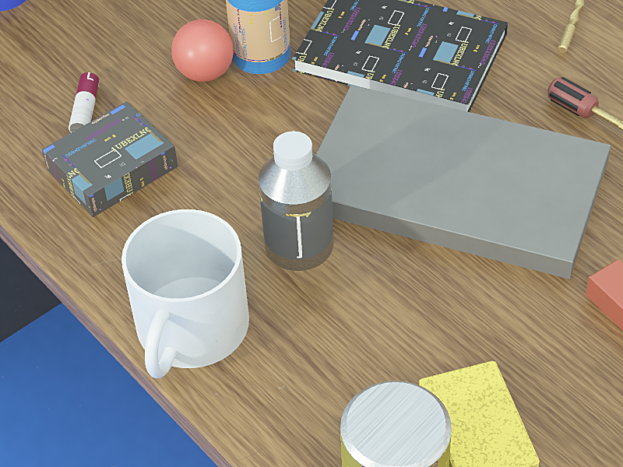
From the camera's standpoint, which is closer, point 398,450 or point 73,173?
point 398,450

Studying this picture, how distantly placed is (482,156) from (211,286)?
25.9 cm

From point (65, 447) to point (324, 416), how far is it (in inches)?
39.19

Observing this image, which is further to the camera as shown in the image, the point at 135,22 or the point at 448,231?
the point at 135,22

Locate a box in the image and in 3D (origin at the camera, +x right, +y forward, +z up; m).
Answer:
(462, 180), at (0.128, 1.205, 0.045)

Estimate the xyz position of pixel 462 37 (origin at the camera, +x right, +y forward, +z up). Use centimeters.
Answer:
(14.1, 133.0, 18.2)

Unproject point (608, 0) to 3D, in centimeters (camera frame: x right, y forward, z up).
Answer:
(28.7, 138.0, 22.5)

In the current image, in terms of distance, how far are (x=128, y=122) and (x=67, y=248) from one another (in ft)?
0.43

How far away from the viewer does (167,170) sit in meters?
1.25

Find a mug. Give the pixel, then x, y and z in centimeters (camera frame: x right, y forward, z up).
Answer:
(185, 271), at (-10.3, 116.5, -3.1)

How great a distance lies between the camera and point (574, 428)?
107.0 cm

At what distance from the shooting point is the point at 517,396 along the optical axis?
1090mm

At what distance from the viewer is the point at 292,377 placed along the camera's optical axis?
1.11 m

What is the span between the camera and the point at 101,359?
209.6cm

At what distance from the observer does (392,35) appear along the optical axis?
1.34m

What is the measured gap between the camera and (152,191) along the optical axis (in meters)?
1.24

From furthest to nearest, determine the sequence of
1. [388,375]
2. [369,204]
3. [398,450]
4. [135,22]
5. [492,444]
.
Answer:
[135,22], [369,204], [388,375], [492,444], [398,450]

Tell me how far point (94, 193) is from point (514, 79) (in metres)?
0.40

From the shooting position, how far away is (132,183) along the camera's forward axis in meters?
1.23
